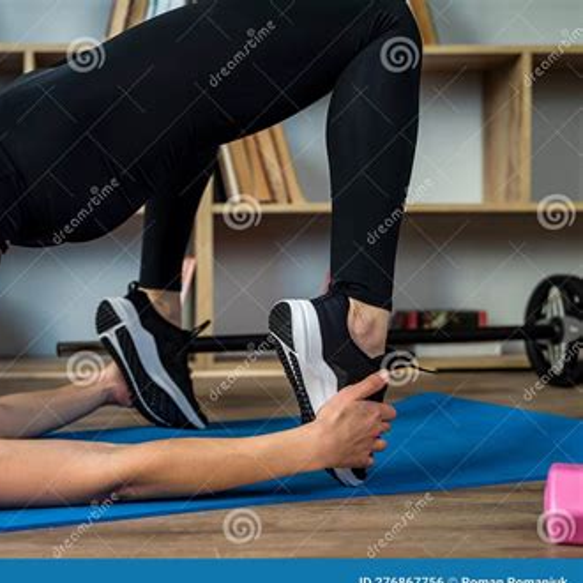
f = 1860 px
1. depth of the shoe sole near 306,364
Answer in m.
2.374 m
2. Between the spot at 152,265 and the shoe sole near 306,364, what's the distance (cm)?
63.3 cm
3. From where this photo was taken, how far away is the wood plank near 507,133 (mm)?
4464 mm
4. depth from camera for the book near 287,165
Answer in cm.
434.0 cm
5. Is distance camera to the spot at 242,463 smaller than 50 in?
no
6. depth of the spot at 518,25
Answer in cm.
466.3 cm
